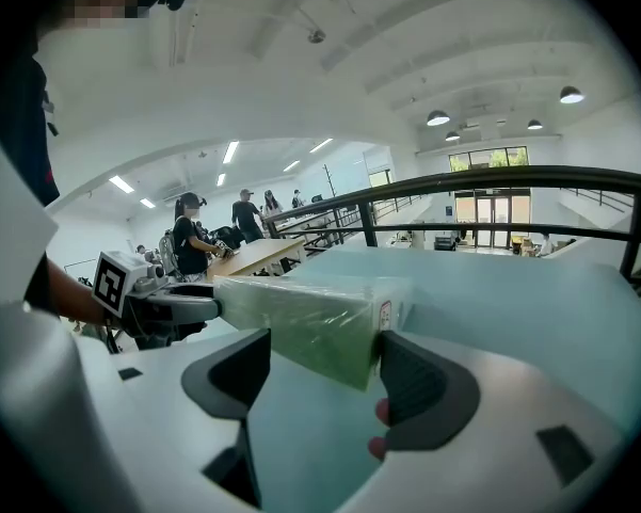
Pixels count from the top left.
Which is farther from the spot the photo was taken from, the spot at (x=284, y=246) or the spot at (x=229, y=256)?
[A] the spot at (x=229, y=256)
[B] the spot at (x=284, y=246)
A
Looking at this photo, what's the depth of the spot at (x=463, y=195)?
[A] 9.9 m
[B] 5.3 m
B
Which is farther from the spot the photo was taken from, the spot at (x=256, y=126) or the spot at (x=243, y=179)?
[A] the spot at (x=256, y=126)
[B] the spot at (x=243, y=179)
B
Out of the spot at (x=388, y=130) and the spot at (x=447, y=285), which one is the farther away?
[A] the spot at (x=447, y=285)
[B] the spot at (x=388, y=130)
B
